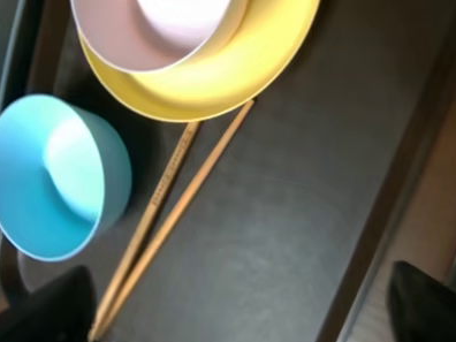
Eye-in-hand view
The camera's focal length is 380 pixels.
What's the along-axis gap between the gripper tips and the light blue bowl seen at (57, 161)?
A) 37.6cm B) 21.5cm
B)
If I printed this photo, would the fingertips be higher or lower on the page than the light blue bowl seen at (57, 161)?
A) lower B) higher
A)
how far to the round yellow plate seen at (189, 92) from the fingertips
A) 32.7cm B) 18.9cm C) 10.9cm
B)
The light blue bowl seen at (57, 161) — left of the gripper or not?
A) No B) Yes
B)
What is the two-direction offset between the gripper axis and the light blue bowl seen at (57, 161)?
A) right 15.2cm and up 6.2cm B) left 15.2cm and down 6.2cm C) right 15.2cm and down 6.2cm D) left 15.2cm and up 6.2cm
B)
